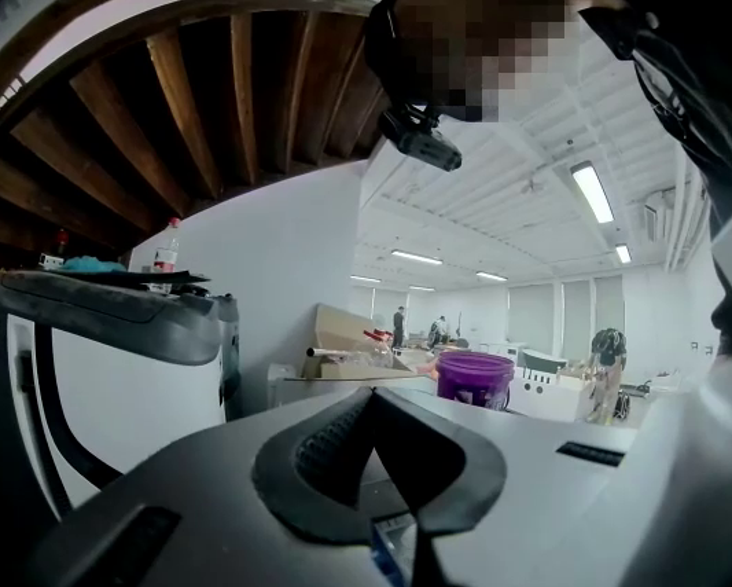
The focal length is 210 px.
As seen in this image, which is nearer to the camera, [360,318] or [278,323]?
[278,323]

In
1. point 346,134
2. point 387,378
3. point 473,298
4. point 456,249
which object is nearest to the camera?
point 387,378

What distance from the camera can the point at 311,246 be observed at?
1.542 metres

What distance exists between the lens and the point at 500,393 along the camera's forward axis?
32.6cm

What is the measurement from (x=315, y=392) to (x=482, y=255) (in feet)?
14.138

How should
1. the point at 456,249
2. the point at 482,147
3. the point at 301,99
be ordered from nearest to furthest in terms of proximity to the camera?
the point at 301,99 → the point at 482,147 → the point at 456,249

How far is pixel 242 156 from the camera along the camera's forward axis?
3.142ft

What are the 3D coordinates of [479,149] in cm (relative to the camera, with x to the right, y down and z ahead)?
(100.0, -126.0, 144.1)

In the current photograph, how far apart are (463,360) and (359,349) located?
68.9cm

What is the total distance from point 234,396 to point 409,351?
5160 mm

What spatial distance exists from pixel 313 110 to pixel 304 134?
0.729 ft

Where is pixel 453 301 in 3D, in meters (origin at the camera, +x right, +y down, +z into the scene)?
(2.565, 0.253, 5.768)

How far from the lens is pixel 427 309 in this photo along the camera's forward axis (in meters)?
6.026

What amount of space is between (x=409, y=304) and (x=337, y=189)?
194.71 inches

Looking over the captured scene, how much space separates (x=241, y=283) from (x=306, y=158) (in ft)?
3.505

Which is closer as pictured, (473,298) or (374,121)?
(374,121)

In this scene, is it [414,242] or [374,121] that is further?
[414,242]

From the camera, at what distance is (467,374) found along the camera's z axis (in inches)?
13.27

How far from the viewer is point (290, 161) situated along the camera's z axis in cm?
126.3

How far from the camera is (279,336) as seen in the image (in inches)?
56.57

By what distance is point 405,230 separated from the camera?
326.0cm

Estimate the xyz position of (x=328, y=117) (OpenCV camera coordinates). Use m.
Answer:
(-0.227, -1.059, 1.003)

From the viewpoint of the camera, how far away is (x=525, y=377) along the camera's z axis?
8.247 ft
